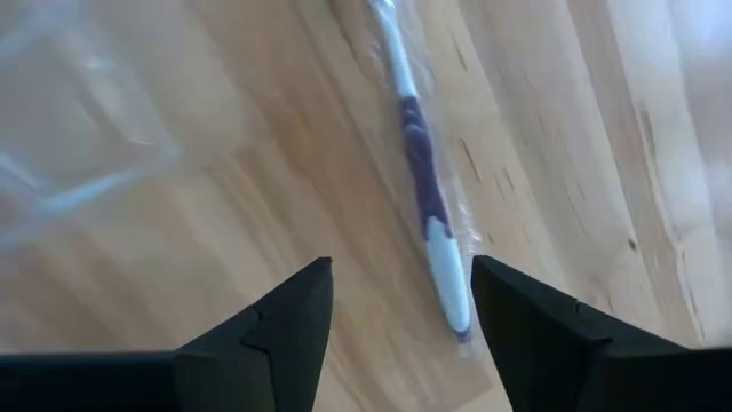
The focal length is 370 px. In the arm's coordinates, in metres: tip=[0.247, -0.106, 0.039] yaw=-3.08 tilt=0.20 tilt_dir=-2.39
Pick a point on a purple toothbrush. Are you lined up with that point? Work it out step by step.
Purple toothbrush: pixel (430, 183)
Going straight down, the gripper lands at: (378, 219)
Offset right in the image ≈ 0.023 m
Offset up in the image ≈ 0.015 m
Image right, in the arm's axes = (cos(yaw), sin(yaw)) = (cos(-3.08), sin(-3.08)) = (-0.998, -0.062)
Image up, in the arm's axes = (-sin(yaw), cos(yaw)) = (0.062, -0.998)
Move = offset right × image right + offset up × image up = 0.023 × (-0.998, -0.062) + 0.015 × (0.062, -0.998) = (-0.022, -0.016) m
Goal = tip + move = (0.247, -0.106) + (-0.022, -0.016) = (0.225, -0.122) m
Length of the move = √((-0.022)² + (-0.016)²) = 0.027 m
Lined up (within 0.02 m)? 0.027 ≥ 0.02, so no
